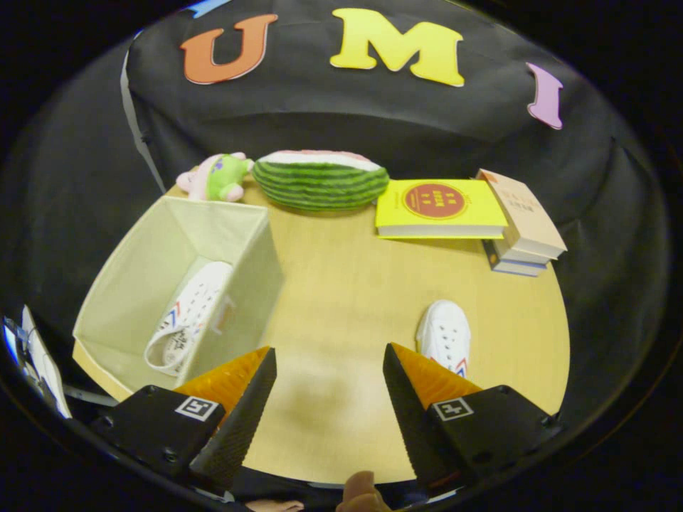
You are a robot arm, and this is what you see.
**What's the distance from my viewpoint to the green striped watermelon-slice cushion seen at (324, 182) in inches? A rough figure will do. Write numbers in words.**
Sixteen inches.

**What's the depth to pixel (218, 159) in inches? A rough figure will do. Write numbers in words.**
Seventeen inches.

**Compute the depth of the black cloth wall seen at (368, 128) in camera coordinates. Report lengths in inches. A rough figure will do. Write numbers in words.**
Twenty-one inches.

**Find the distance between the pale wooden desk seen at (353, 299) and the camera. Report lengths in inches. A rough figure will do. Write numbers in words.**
Fourteen inches.

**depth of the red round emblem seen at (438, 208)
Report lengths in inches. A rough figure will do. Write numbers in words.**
Seventeen inches.

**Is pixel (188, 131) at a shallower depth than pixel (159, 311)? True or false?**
False.

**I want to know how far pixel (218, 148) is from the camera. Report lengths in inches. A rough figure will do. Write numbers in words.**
Twenty-four inches.

